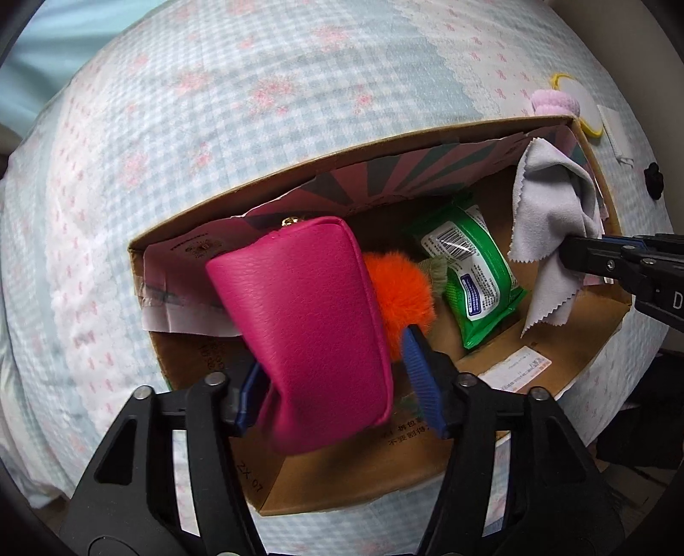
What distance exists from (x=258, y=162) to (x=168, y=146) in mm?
103

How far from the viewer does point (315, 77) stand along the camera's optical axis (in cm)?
21.5

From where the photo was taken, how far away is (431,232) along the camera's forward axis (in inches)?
6.98

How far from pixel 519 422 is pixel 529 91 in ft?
1.235

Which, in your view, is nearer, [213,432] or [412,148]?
[213,432]

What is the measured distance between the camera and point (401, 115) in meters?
0.223

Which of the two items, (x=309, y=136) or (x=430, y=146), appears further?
(x=309, y=136)

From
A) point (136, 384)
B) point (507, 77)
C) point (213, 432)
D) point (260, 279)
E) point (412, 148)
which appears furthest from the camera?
point (507, 77)

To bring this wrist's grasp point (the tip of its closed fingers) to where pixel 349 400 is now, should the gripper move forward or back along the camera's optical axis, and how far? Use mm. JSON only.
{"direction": "back", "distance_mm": 36}

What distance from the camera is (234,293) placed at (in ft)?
0.285

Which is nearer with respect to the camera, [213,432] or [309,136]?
[213,432]

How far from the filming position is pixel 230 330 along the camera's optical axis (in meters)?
0.154

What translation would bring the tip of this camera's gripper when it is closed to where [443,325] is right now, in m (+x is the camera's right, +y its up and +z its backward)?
(0.078, -0.012, -0.059)

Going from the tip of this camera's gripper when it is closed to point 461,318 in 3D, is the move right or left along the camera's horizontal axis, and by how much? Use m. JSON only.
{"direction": "right", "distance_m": 0.085}

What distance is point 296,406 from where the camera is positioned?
0.284ft

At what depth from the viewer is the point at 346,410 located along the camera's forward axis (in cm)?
9.4

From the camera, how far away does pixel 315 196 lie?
0.441 feet

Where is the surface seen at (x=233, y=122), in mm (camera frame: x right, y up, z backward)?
(-102, 133, -206)

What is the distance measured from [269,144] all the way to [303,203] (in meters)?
0.111

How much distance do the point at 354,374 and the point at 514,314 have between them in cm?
17.4

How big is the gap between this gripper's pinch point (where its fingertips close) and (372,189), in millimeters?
84

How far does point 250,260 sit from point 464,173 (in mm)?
152

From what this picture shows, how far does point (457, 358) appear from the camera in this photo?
187 mm

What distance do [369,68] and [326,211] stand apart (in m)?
0.192

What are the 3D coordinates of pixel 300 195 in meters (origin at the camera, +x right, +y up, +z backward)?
(-0.020, 0.034, -0.125)

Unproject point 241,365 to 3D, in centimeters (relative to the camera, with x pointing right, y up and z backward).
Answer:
(-3.7, -3.7, -8.6)

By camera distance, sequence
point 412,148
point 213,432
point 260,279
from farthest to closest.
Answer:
point 412,148
point 260,279
point 213,432
